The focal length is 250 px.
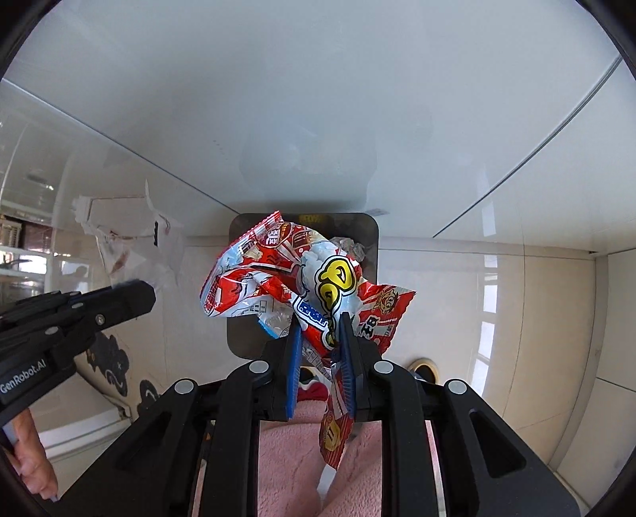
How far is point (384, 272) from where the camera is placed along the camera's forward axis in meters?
0.591

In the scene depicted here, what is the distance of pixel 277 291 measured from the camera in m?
0.127

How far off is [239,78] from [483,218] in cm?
39.4

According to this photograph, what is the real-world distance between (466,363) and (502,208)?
0.461 m

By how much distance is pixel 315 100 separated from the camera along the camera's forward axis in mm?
129

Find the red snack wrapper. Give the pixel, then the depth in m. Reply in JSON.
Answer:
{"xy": [301, 286], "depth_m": 0.130}

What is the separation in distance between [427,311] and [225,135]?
0.578 m

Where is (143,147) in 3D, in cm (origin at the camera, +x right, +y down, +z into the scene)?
(-16.0, -10.5, 16.4)

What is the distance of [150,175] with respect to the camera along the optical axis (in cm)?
22.8

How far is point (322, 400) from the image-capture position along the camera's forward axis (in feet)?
1.736

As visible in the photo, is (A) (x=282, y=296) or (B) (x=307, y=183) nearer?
(A) (x=282, y=296)

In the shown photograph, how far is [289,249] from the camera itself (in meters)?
0.143

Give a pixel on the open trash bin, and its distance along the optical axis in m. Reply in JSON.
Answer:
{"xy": [369, 230], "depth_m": 0.309}

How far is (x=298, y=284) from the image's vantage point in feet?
0.433

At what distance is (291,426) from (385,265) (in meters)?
0.434

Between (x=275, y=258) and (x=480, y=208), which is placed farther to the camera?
(x=480, y=208)

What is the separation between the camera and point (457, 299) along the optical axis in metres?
0.553

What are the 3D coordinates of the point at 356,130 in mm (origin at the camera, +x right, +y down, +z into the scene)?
(29, -96, 160)

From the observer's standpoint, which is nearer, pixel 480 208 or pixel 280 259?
pixel 280 259
